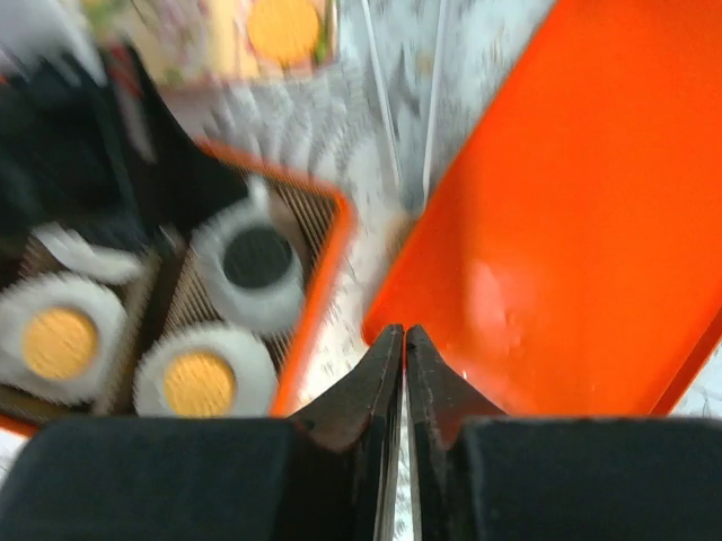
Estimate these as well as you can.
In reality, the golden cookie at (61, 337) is 0.051 m wide.
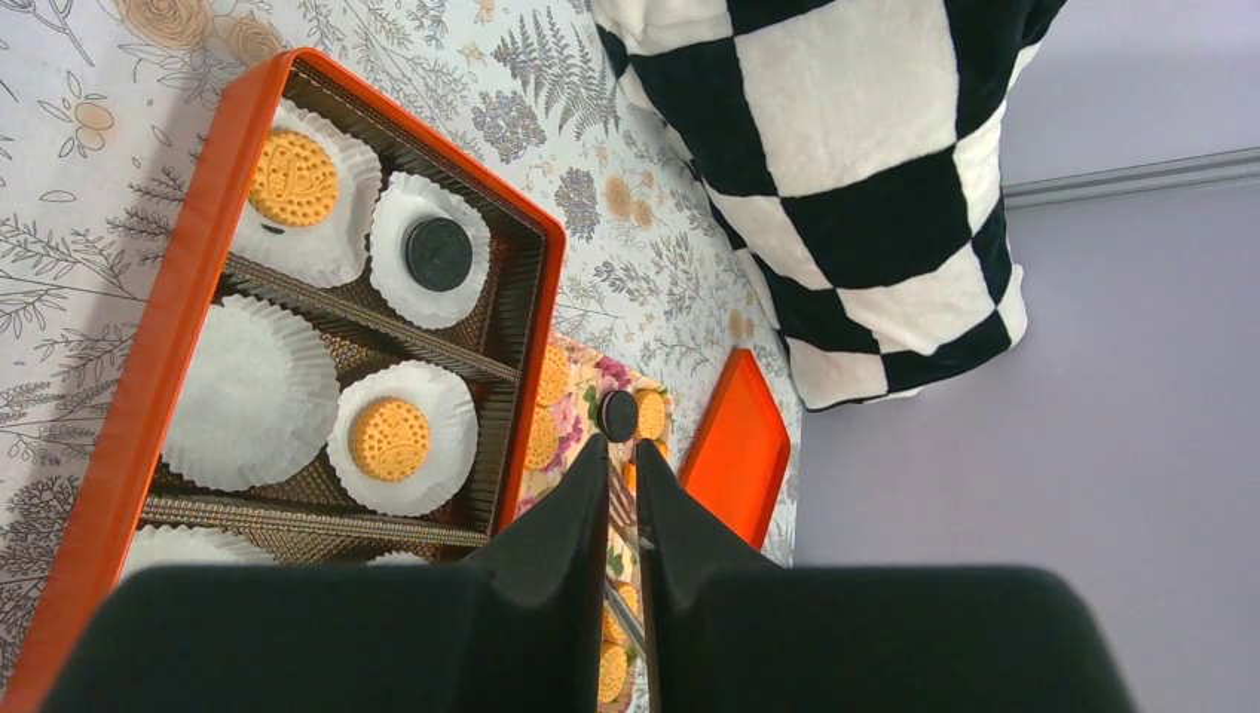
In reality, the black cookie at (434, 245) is 0.043 m wide.
